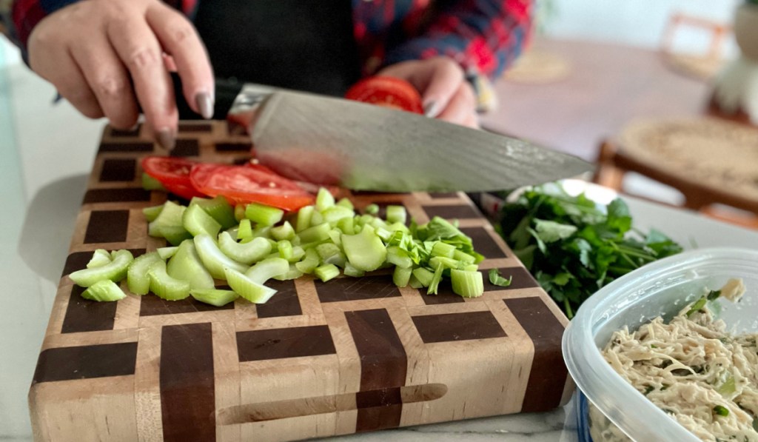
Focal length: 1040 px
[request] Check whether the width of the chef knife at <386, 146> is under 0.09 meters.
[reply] Yes.
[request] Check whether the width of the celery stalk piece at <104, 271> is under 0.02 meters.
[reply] Yes.
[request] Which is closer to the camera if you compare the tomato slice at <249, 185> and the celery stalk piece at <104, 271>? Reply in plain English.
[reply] Between the celery stalk piece at <104, 271> and the tomato slice at <249, 185>, the nearer to the camera turns out to be the celery stalk piece.
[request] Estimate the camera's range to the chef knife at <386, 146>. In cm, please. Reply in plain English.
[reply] From where the picture was taken, the chef knife at <386, 146> is about 59.5 centimeters away.
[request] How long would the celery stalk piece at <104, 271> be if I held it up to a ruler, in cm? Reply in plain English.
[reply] The true length of the celery stalk piece at <104, 271>, not its pixel size, is 3.0 centimeters.
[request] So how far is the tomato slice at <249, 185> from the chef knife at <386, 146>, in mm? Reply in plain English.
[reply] From the tomato slice at <249, 185> to the chef knife at <386, 146> it is 82 millimeters.
